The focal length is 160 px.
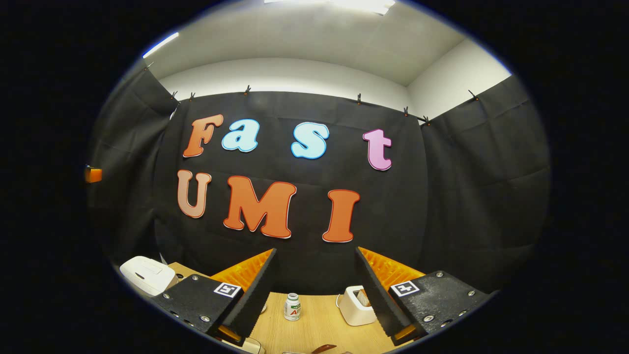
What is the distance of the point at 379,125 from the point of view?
899 millimetres

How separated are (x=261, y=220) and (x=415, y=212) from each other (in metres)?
0.883

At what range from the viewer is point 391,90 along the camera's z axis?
1.650 m

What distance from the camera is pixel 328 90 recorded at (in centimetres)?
140.5

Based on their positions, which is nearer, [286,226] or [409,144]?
[286,226]

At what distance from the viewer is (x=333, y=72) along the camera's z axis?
1.514 m

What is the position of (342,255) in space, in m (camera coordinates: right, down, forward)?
(0.138, 0.451, 0.735)

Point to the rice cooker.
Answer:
(145, 275)

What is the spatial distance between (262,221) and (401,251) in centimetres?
82.4

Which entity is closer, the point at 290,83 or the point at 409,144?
the point at 409,144

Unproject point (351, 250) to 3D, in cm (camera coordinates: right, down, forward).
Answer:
(18.9, 42.4, 74.3)

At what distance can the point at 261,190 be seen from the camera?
0.750 metres

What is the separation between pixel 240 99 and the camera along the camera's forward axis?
849mm

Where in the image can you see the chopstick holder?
(356,305)

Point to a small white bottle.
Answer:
[293, 307]

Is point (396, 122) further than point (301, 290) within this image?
Yes

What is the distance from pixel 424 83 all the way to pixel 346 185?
6.684 ft

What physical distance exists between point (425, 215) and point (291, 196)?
83.5 cm

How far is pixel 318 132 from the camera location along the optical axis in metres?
0.842

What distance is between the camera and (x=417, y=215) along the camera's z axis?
0.798 meters

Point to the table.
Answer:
(319, 329)
